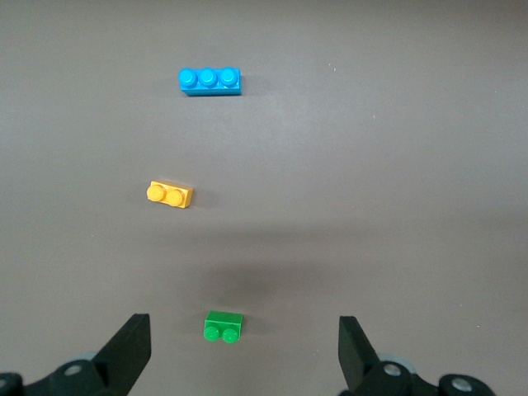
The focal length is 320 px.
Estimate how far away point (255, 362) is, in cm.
59.7
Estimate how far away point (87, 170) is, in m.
0.556
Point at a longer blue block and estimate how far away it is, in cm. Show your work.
Location: (208, 82)
Endpoints: (180, 82), (241, 80)
Size in the image = sqrt((241 - 180)**2 + (82 - 80)**2) = 61 px
True size ~ 9.4 cm
Depth = focal length * true size / size in the image = 320 * 9.4 / 61 = 49.3 cm
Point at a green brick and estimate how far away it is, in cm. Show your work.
Location: (223, 325)
Endpoints: (205, 325), (241, 329)
Size in the image = sqrt((241 - 205)**2 + (329 - 325)**2) = 36 px
True size ~ 6.2 cm
Depth = focal length * true size / size in the image = 320 * 6.2 / 36 = 55.1 cm
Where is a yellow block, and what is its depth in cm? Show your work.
Location: (167, 193)
Endpoints: (148, 189), (190, 199)
Size in the image = sqrt((190 - 148)**2 + (199 - 189)**2) = 43 px
True size ~ 6.9 cm
Depth = focal length * true size / size in the image = 320 * 6.9 / 43 = 51.3 cm
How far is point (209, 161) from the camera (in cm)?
55.4
